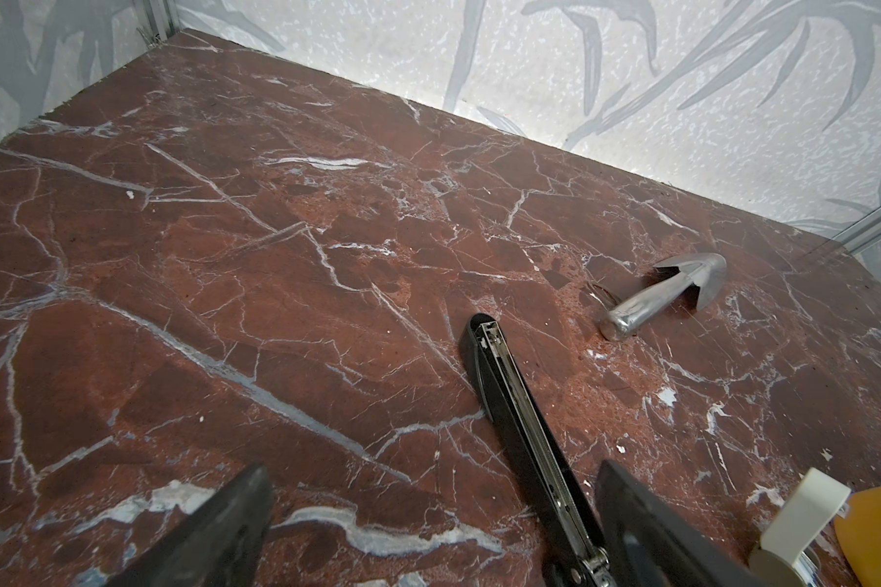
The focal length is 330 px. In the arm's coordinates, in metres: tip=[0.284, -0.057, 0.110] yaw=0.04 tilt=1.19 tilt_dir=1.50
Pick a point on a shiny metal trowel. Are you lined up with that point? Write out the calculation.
Shiny metal trowel: pixel (703, 267)
Spot straight below the gripper: (376, 532)
Error right in the image: about 0.332 m
Error up in the image: about 0.230 m
Image right, in the arm's axes = (cos(yaw), sin(yaw)) = (cos(0.04), sin(0.04)) = (0.999, 0.040)
Image up, in the arm's axes = (-sin(yaw), cos(yaw)) = (-0.040, 0.999)
Move = error right * image right + error up * image up = 0.332 * (0.999, 0.040) + 0.230 * (-0.040, 0.999) = (0.322, 0.243) m
Target = tip + move = (0.284, -0.057) + (0.322, 0.243) = (0.606, 0.186) m
Distance to move = sqrt(0.322^2 + 0.243^2) = 0.403 m
Lined up (within 0.02 m)? 0.403 >= 0.02, so no
